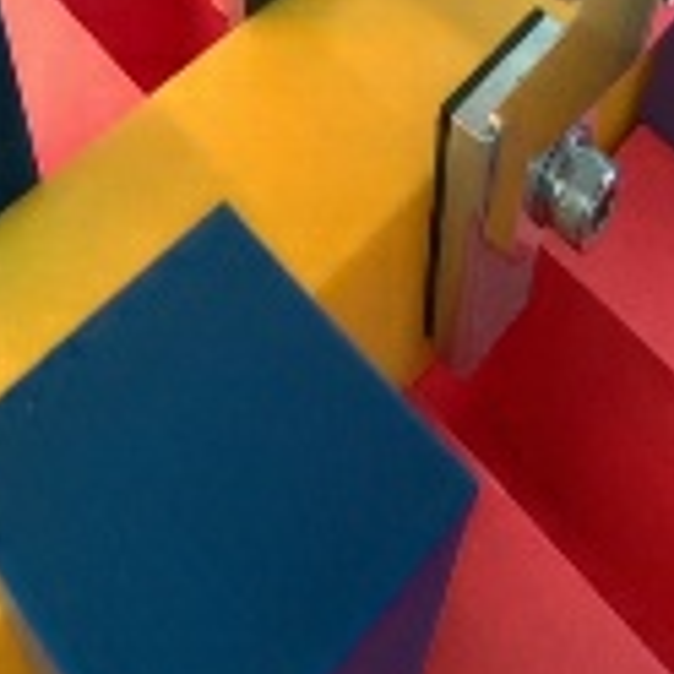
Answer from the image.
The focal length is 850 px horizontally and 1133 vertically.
What's the range from the camera to the point at column 236, row 421?
1) 124 millimetres
2) 66 millimetres
2
What's the range from the camera to the point at column 171, row 122?
1) 120 millimetres
2) 78 millimetres
1
What's the range from the camera to the point at column 361, row 410?
1) 35 millimetres
2) 127 millimetres
3) 67 millimetres
4) 19 millimetres
3
What's the range from the camera to the point at column 350, row 138?
1) 201 millimetres
2) 119 millimetres
2
